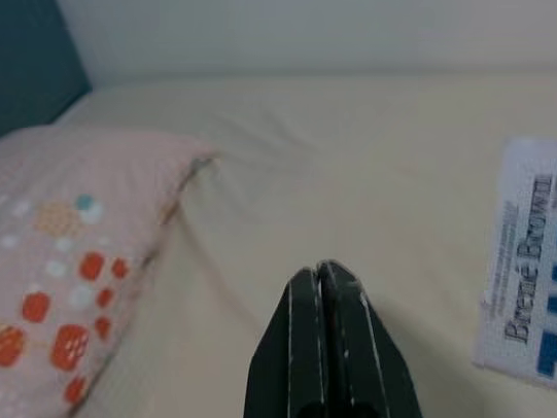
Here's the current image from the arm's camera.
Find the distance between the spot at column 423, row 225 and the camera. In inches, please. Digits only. 24
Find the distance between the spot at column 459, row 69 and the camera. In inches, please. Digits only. 38
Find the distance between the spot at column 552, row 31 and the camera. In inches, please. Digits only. 35
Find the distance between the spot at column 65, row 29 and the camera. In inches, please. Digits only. 39
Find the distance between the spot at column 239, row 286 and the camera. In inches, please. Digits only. 22
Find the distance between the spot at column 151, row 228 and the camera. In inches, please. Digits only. 23
